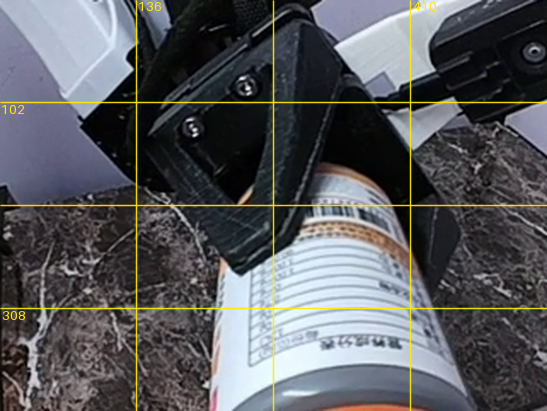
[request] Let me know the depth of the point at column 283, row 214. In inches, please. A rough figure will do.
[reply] 5 inches
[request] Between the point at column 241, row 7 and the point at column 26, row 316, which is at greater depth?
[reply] the point at column 26, row 316
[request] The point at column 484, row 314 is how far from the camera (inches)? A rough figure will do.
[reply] 20 inches
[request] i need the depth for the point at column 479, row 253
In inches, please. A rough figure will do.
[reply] 23 inches
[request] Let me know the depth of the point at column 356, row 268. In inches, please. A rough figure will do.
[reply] 4 inches
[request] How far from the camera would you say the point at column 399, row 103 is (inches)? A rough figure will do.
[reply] 8 inches
